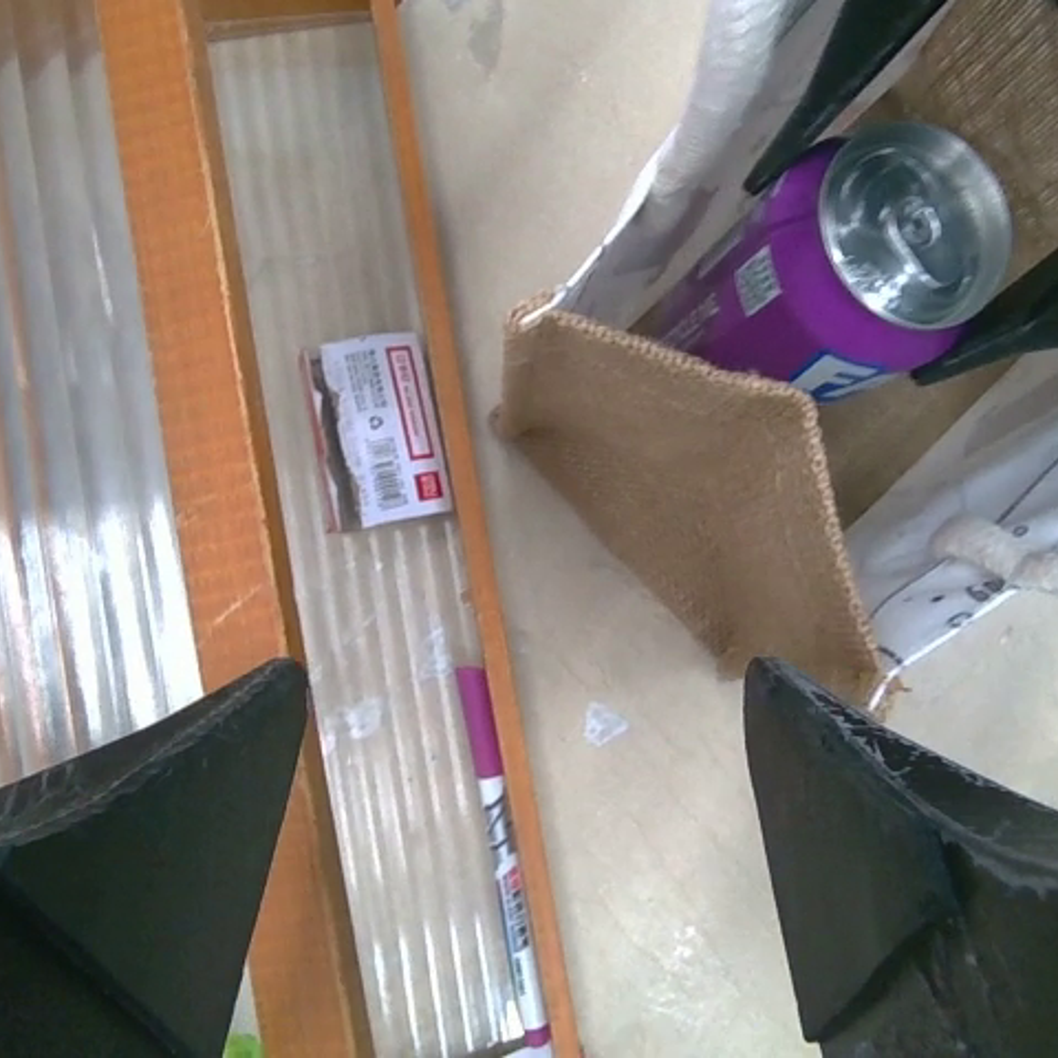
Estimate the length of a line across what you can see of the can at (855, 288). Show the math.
Real size: about 6.1 cm
Opposite edges: (763, 198), (931, 361)
Size in pixels = sqrt((931 - 763)^2 + (361 - 198)^2) = 234 px
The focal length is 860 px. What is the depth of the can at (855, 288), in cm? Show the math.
Depth = focal length * real size / size in pixels = 860 * 6.1 / 234 = 22.4 cm
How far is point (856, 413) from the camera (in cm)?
33.7
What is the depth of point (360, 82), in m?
0.339
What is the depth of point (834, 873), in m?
0.101
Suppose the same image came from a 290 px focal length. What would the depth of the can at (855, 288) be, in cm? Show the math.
Depth = focal length * real size / size in pixels = 290 * 6.1 / 234 = 7.6 cm
